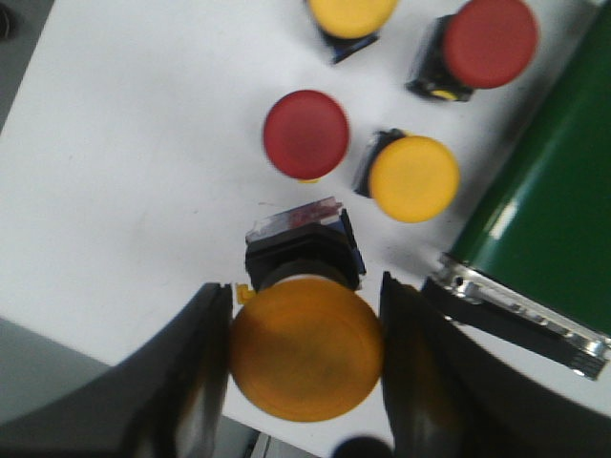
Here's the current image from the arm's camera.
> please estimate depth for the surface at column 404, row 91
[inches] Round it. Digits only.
11
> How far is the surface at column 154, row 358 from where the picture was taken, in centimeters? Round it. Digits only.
8
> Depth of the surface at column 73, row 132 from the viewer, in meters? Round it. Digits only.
0.27
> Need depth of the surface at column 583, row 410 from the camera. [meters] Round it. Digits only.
0.07
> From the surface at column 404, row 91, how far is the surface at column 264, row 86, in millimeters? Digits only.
80
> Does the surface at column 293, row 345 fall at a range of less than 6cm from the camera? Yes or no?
No.
